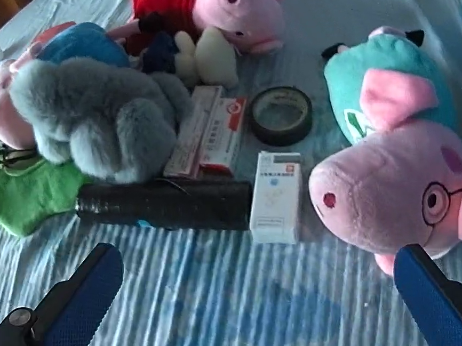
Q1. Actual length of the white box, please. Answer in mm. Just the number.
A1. 64

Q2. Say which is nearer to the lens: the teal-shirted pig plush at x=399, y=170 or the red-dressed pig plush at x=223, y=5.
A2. teal-shirted pig plush

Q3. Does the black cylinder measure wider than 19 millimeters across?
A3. Yes.

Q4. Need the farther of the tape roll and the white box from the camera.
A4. tape roll

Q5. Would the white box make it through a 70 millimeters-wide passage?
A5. Yes.

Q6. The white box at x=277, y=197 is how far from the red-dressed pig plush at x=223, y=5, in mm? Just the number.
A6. 167

